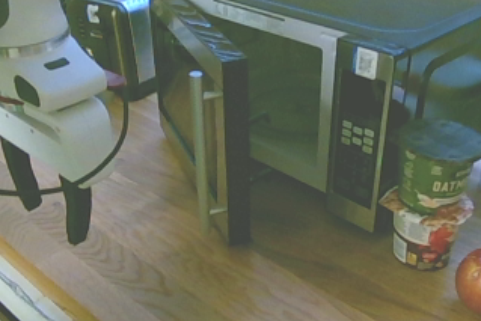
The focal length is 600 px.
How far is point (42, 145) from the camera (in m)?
0.559
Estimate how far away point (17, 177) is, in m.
0.648
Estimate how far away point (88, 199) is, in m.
0.603
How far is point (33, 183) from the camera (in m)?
0.663
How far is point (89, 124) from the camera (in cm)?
52.1
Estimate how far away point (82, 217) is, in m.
0.611
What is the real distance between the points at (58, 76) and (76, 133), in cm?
5.0
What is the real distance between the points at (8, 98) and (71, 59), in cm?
7.3
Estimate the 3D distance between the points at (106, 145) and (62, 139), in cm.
3.8
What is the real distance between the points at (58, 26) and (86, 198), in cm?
17.3
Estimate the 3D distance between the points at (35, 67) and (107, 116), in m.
0.073
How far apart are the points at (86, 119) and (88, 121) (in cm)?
0.2
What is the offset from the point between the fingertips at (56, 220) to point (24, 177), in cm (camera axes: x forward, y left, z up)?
-0.3, 3.3, 4.8
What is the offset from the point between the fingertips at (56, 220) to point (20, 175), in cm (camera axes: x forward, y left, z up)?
-0.9, 3.6, 5.0
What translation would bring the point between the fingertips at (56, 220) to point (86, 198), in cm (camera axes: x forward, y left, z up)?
-5.4, -4.9, 2.8
